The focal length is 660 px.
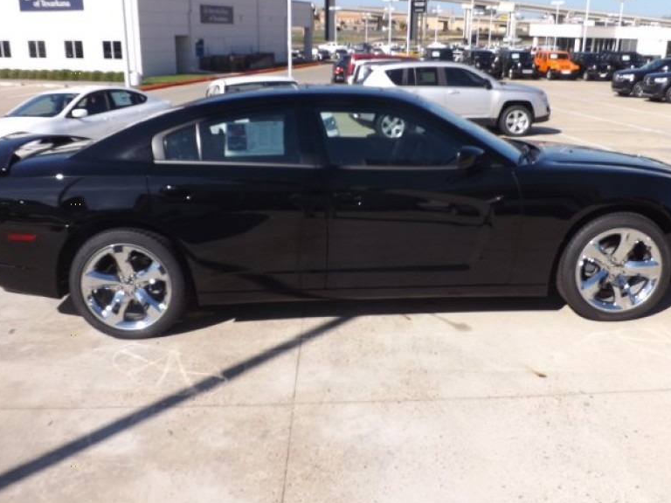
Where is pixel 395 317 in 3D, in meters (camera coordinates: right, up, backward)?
(0.41, -0.45, -4.60)

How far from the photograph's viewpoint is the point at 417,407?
11.5ft

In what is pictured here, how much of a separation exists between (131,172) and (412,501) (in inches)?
102

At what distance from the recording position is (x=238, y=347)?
4.21 meters

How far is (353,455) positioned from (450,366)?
1026 millimetres

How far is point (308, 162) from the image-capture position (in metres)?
4.18

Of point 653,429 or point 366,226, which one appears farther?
point 366,226

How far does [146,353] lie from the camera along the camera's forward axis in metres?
4.18

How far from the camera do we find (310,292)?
14.1 ft

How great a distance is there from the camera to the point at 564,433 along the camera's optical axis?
3.26m

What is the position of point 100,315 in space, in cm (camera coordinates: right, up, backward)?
(-151, -41, -431)

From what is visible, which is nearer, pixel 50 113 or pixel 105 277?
pixel 105 277

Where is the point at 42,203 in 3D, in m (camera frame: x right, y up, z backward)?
(-1.84, 0.30, -4.18)

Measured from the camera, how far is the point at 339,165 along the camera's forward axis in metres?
4.18

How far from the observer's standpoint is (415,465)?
304 centimetres

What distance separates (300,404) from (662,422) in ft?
6.03

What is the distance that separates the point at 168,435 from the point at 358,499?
105 cm

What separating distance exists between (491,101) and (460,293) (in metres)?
10.7

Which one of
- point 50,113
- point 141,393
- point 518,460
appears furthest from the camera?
point 50,113

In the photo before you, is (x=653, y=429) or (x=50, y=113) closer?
(x=653, y=429)

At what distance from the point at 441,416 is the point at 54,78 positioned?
38.3m

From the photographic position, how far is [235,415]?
3.48m

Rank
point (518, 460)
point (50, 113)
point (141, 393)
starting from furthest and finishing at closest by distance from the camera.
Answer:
point (50, 113) → point (141, 393) → point (518, 460)
